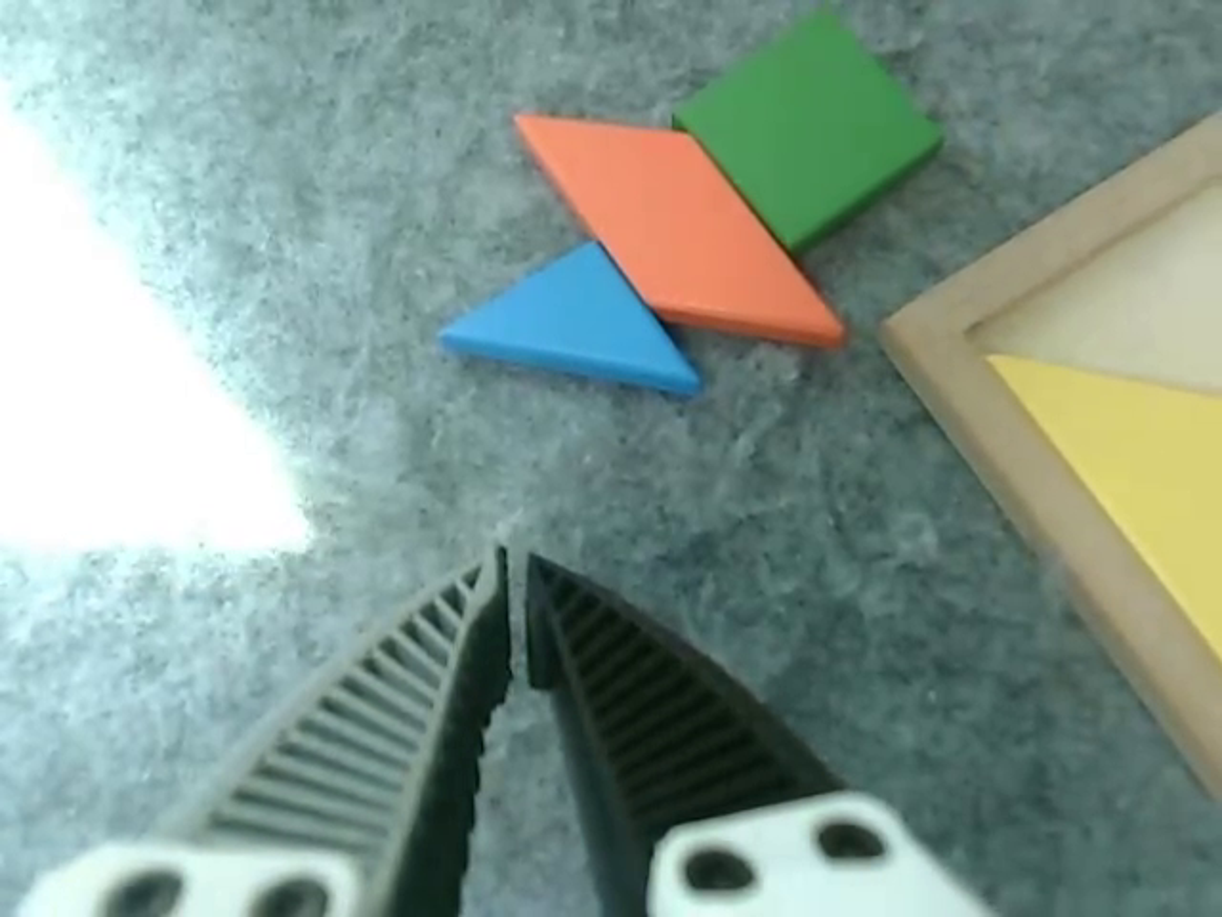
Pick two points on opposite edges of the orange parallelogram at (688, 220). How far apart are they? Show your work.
Actual size ≈ 2.3 cm
Edges: (623, 273), (732, 185)
Apparent size = sqrt((732 - 623)^2 + (273 - 185)^2) = 140 px
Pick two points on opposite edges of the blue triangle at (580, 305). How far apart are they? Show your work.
Actual size ≈ 2.3 cm
Edges: (567, 374), (593, 241)
Apparent size = sqrt((593 - 567)^2 + (374 - 241)^2) = 136 px
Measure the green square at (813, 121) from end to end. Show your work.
Actual size ≈ 3.2 cm
Edges: (738, 189), (879, 63)
Apparent size = sqrt((879 - 738)^2 + (189 - 63)^2) = 189 px
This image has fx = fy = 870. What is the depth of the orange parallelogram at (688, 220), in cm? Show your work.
Distance = focal length * actual size / apparent size = 870 * 2.3 / 140 = 14.3 cm
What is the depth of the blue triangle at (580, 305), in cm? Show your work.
Distance = focal length * actual size / apparent size = 870 * 2.3 / 136 = 14.7 cm
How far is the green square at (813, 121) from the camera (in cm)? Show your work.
Distance = focal length * actual size / apparent size = 870 * 3.2 / 189 = 14.7 cm
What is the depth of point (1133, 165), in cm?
14.3
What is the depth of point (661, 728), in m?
0.090
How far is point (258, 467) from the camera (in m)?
0.143
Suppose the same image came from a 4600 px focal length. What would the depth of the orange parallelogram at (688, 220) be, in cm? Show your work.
Distance = focal length * actual size / apparent size = 4600 * 2.3 / 140 = 75.6 cm
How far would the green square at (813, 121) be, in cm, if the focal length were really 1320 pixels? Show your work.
Distance = focal length * actual size / apparent size = 1320 * 3.2 / 189 = 22.3 cm
